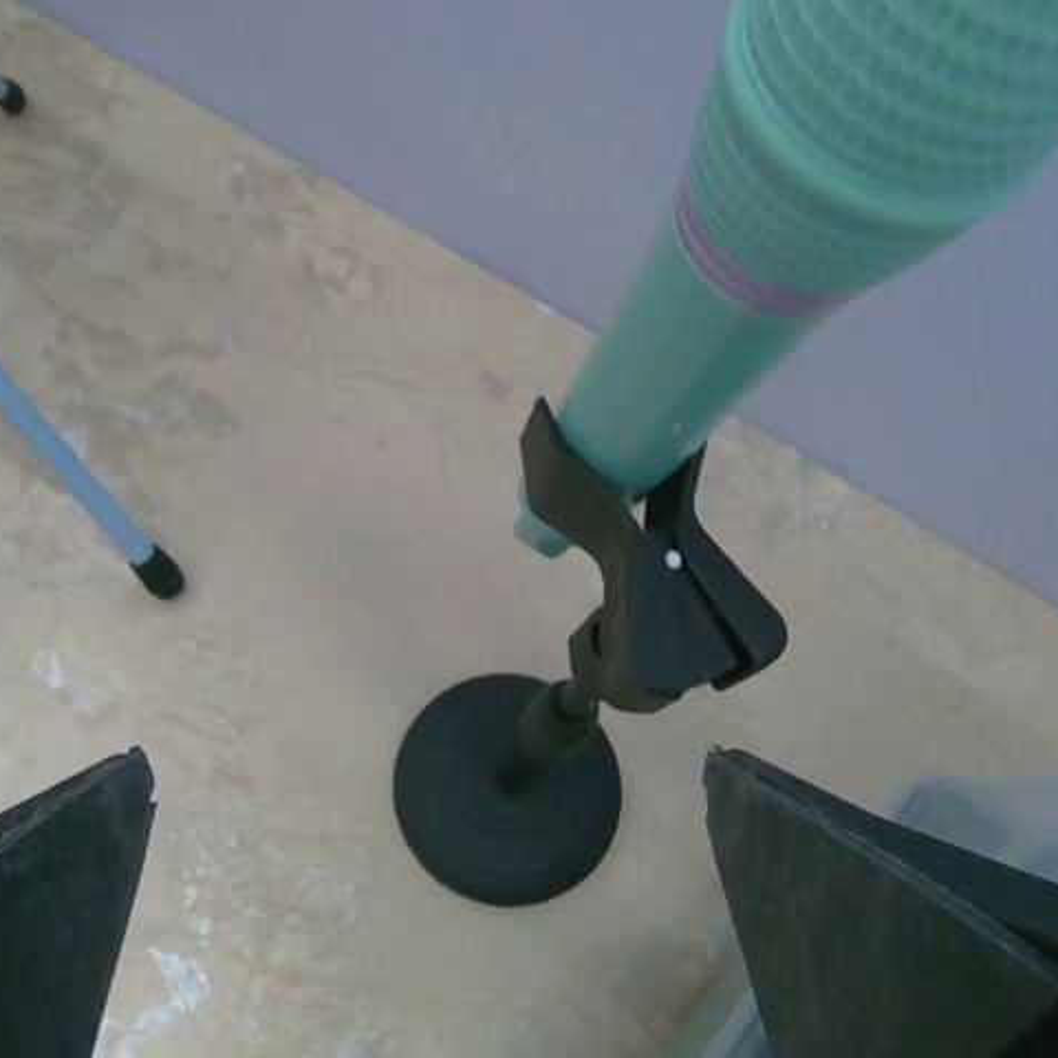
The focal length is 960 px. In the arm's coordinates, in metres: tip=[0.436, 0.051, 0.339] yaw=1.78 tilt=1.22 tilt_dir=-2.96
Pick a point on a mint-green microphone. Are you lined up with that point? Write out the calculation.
Mint-green microphone: pixel (889, 109)
Spot straight below the gripper: (364, 954)
Gap right in the image: about 0.046 m
Gap up in the image: about 0.057 m
Image right, in the arm's axes = (cos(yaw), sin(yaw)) = (cos(1.78), sin(1.78)) = (-0.208, 0.978)
Image up, in the arm's axes = (-sin(yaw), cos(yaw)) = (-0.978, -0.208)
Move = gap right * image right + gap up * image up = 0.046 * (-0.208, 0.978) + 0.057 * (-0.978, -0.208) = (-0.065, 0.033) m
Goal = tip + move = (0.436, 0.051) + (-0.065, 0.033) = (0.371, 0.084) m
Length of the move = sqrt((-0.065)^2 + 0.033^2) = 0.073 m
Lined up (within 0.02 m)? 0.073 >= 0.02, so no
